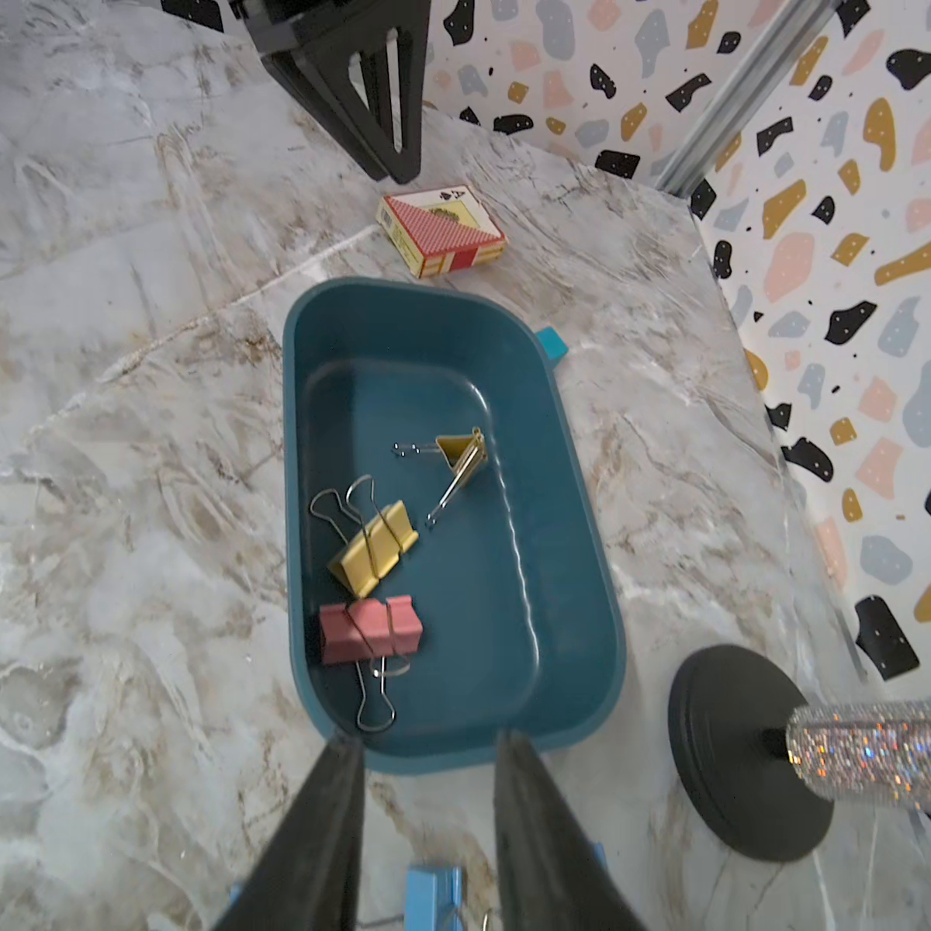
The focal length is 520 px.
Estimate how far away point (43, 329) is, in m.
0.30
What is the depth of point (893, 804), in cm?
22.1
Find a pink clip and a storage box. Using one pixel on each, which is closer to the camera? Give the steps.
Pink clip: pixel (366, 631), depth ≈ 26.5 cm
Storage box: pixel (438, 224), depth ≈ 42.9 cm
Compare the depths: 26.5 < 42.9
Answer: pink clip
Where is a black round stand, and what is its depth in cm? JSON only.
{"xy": [733, 700], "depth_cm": 32.5}
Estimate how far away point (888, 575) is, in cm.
41.8
